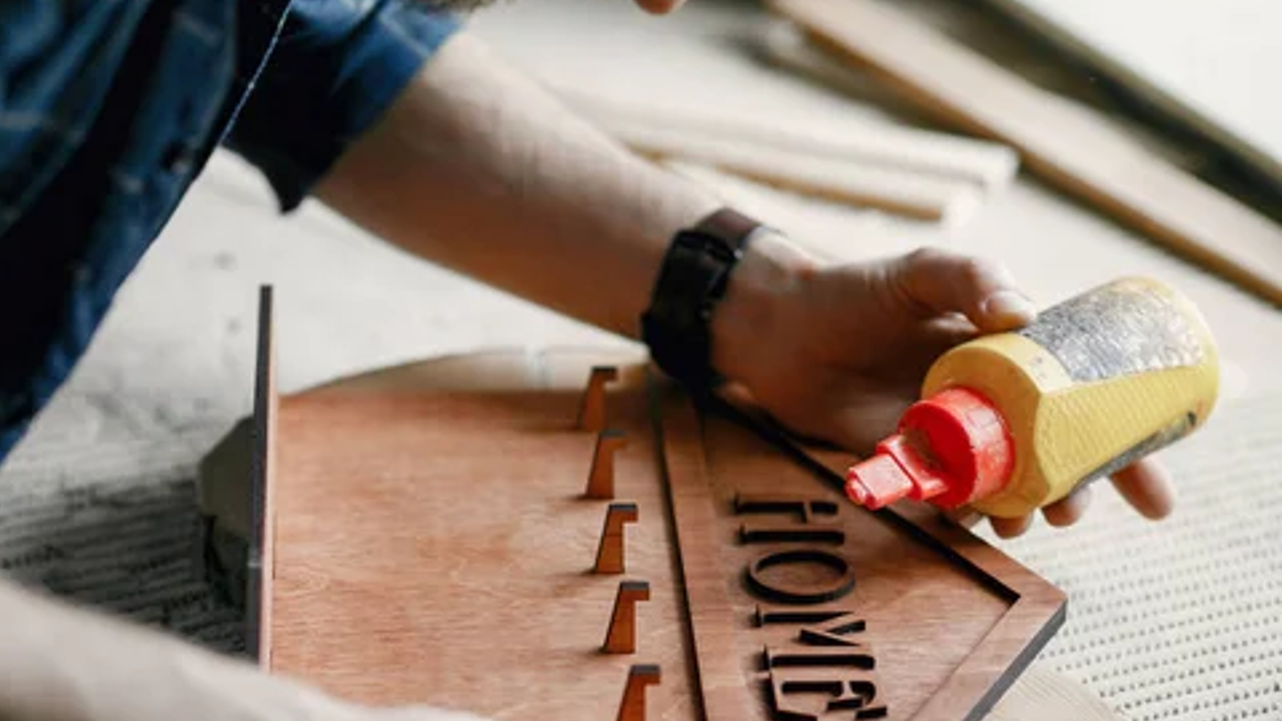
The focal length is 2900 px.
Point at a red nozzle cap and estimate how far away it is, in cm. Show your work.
Pixel: (938, 455)
Opposite edges: (847, 492), (1008, 428)
Span in the image = sqrt((1008 - 847)**2 + (492 - 428)**2) = 173 px
Actual span ~ 6.9 cm
Depth = focal length * actual span / span in the image = 2900 * 6.9 / 173 = 115.7 cm
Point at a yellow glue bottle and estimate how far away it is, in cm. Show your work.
Pixel: (1050, 404)
Opposite edges: (850, 495), (1208, 332)
Span in the image = sqrt((1208 - 850)**2 + (495 - 332)**2) = 393 px
Actual span ~ 15.8 cm
Depth = focal length * actual span / span in the image = 2900 * 15.8 / 393 = 116.6 cm
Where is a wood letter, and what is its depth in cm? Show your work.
Pixel: (805, 588)
Opposite edges: (749, 578), (853, 578)
Span in the image = 853 - 749 = 104 px
Actual span ~ 4.2 cm
Depth = focal length * actual span / span in the image = 2900 * 4.2 / 104 = 117.1 cm
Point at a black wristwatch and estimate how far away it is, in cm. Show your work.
Pixel: (693, 295)
Opposite edges: (669, 375), (722, 209)
Span in the image = sqrt((722 - 669)**2 + (375 - 209)**2) = 174 px
Actual span ~ 7.7 cm
Depth = focal length * actual span / span in the image = 2900 * 7.7 / 174 = 128.3 cm
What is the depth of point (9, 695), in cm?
94.9
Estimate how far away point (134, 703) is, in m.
0.960
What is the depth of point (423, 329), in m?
1.557
